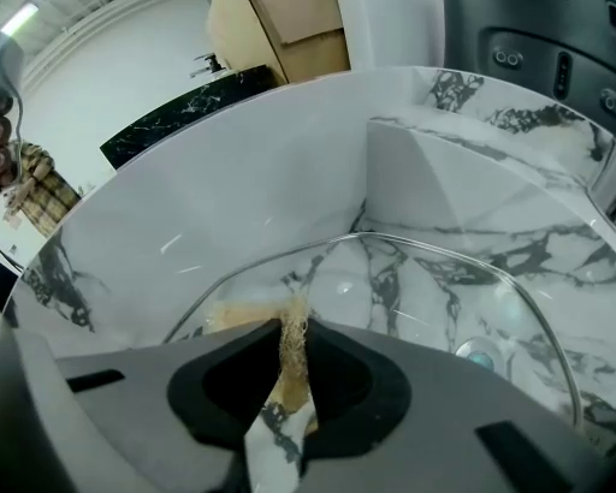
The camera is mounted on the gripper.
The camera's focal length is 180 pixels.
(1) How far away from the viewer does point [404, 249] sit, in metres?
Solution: 0.195 m
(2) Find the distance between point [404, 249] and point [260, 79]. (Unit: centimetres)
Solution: 55.0 cm
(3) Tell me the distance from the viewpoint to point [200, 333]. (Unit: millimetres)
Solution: 168 mm
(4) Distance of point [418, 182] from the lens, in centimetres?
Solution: 13.1 cm
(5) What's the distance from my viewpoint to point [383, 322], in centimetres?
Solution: 15.6 cm
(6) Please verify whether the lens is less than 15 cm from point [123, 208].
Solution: yes
